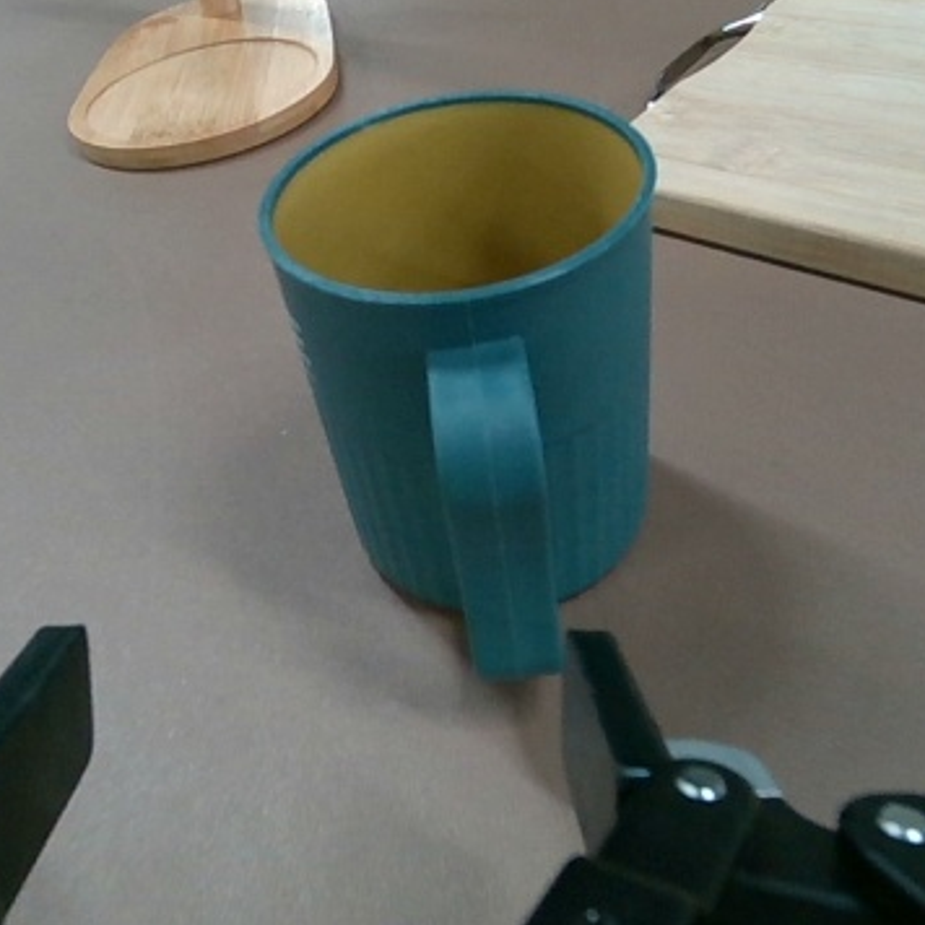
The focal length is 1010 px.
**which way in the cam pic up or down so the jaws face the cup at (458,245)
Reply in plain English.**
Up, in its own frame.

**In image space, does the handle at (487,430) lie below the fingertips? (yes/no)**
No.

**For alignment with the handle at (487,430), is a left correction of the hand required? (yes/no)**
No

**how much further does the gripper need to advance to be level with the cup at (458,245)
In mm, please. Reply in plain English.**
The cup at (458,245) is 103 mm ahead.

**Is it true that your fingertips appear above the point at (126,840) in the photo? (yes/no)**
Yes.

